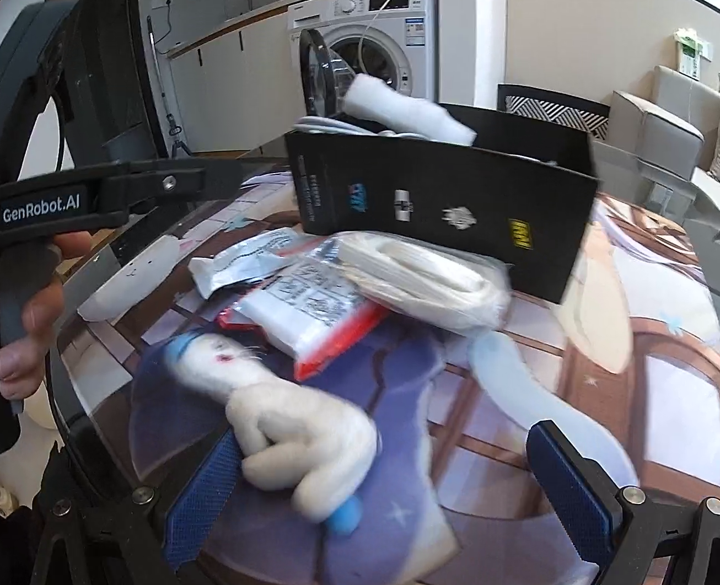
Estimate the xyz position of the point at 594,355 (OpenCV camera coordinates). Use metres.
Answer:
(0.113, 0.028, 0.133)

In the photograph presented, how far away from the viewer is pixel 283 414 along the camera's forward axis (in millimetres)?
101

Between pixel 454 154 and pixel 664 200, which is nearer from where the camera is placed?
pixel 454 154

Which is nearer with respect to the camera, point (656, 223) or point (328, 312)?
point (328, 312)

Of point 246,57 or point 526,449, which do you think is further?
point 246,57

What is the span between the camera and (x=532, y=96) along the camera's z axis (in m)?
1.220

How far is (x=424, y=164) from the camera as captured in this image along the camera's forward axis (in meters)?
0.158

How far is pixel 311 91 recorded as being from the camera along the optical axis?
3.847 feet

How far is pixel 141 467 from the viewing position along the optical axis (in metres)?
0.115

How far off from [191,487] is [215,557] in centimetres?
5.0

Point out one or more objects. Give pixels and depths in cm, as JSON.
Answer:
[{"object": "box", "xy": [443, 213], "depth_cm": 16.9}]

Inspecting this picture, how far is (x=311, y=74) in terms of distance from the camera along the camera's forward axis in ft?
3.697

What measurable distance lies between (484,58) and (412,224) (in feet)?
3.887

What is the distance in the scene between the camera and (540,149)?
21.0 cm

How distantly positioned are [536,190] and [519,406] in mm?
95

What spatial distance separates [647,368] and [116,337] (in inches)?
12.36

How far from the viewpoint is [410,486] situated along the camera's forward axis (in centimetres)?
10.3

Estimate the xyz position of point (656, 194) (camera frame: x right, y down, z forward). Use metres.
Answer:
(0.389, -0.148, 0.309)
